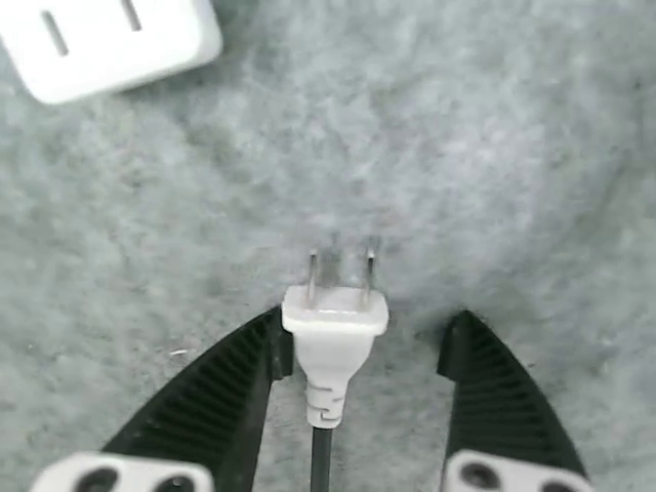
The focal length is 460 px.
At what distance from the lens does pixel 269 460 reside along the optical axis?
0.450 ft

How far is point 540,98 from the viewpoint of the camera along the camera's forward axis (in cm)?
9.5

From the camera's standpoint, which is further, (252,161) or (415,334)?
(415,334)

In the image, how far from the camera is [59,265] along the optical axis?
0.109 metres

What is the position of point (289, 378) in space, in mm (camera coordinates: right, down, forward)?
(-13, 36, 124)

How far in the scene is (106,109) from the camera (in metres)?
0.095

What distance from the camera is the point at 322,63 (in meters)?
0.092

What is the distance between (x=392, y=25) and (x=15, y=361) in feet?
0.401

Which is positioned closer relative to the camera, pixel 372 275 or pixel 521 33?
pixel 521 33

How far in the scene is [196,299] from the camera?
0.374 ft

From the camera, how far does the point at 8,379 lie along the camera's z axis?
0.122m

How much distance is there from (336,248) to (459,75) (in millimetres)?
46

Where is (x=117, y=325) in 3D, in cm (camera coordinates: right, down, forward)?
(-5.5, 2.0, 11.6)

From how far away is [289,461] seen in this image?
0.138 metres

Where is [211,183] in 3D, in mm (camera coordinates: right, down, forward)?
(-28, -14, 102)

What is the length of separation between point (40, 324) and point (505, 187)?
0.117 meters

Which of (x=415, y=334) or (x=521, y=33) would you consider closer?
(x=521, y=33)

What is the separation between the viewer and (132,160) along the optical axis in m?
0.099

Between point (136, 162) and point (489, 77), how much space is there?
0.076m

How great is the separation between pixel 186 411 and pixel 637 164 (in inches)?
4.23

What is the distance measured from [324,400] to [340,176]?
2.30 inches
